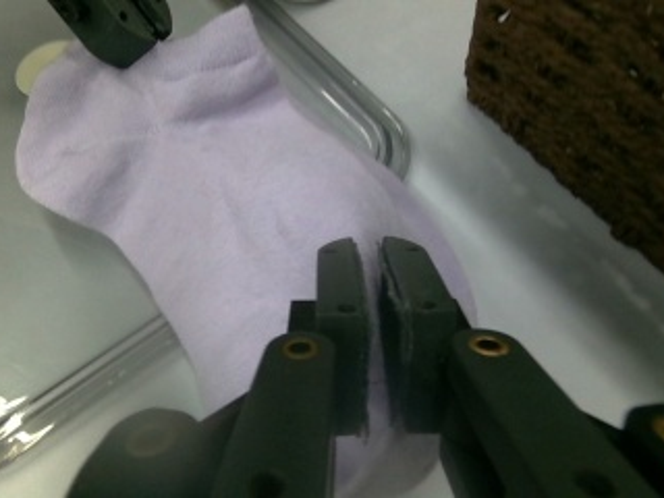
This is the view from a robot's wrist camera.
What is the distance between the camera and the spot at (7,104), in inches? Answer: 8.0
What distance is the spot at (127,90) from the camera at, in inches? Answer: 5.5
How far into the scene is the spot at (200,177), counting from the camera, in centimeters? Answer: 12.4
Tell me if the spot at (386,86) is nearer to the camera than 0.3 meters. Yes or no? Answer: yes
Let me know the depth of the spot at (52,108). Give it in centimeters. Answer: 13.8
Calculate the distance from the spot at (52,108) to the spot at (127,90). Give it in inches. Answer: 0.9
